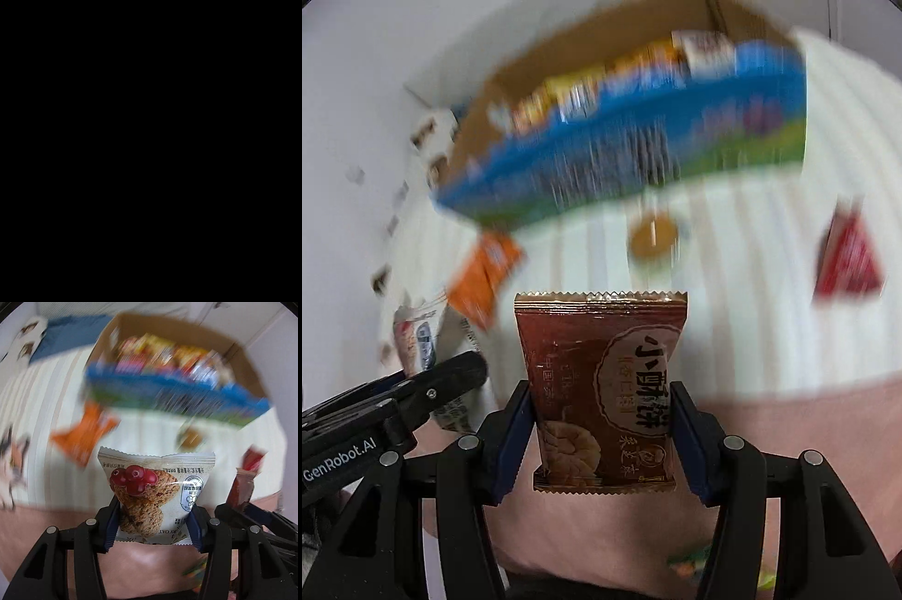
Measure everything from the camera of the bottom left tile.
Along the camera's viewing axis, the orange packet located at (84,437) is eight inches out.
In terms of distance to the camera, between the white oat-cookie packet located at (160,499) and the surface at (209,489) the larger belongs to the surface at (209,489).
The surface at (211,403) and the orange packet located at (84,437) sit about nine inches from each other.
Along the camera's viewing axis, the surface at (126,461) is four inches out.
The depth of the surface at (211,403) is nine inches.
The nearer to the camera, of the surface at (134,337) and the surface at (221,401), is the surface at (221,401).
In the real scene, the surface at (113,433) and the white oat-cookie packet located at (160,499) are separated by seven inches, point to point.
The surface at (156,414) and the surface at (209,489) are seven inches apart.
